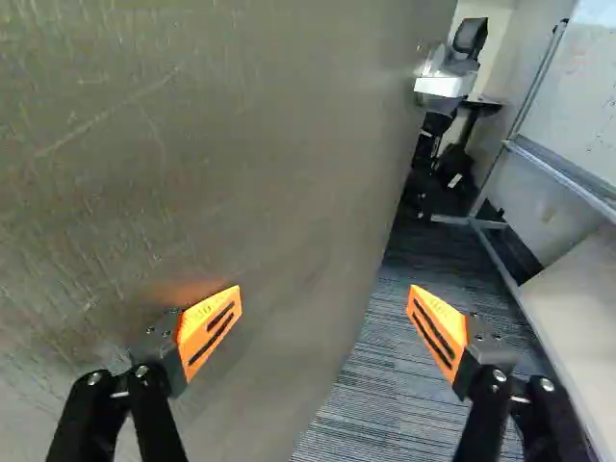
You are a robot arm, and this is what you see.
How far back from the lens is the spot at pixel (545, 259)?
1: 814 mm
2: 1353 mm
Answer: 2
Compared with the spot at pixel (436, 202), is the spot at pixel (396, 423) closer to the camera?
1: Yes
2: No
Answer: 1
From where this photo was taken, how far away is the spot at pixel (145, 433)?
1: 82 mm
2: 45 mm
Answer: 1
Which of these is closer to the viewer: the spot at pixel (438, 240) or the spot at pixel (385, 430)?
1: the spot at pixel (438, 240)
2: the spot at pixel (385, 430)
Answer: 2
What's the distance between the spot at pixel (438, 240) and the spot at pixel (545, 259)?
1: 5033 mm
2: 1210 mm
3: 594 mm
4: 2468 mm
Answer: 3
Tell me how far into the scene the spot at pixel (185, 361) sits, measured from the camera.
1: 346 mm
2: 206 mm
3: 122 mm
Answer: 3
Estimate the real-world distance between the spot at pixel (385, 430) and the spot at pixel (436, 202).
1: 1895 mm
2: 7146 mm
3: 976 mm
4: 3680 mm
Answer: 1
